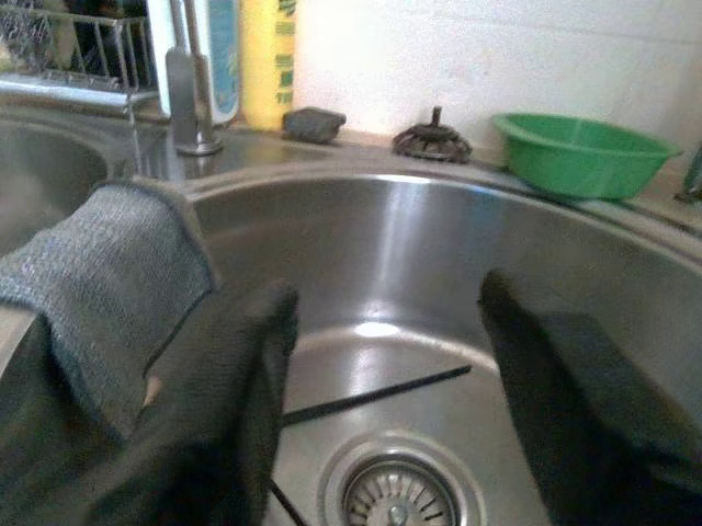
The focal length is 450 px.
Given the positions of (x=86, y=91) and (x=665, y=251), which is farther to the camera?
(x=86, y=91)

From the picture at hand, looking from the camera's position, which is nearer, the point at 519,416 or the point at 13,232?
the point at 519,416

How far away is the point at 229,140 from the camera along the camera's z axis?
38.7 cm

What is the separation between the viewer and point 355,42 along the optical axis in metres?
0.411

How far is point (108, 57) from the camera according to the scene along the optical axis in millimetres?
388

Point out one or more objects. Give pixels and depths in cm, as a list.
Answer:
- grey cloth [111,274]: 21.9 cm
- thin black stick [380,395]: 37.7 cm
- drain [395,498]: 32.9 cm

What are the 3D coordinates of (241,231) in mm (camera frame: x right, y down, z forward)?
(-80, -19, 323)

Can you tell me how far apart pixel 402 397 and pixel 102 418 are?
0.244m

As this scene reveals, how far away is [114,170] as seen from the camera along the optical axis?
0.327 m

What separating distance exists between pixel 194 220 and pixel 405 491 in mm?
250

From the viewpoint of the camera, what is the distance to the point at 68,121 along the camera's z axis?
1.306ft

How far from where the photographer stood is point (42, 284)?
0.190 metres

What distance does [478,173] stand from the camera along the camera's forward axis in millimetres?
376

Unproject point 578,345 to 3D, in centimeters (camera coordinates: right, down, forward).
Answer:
(3.4, 1.3, 6.6)

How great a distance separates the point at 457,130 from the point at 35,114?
39.4 centimetres

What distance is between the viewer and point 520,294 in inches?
3.25

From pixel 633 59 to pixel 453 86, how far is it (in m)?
0.155
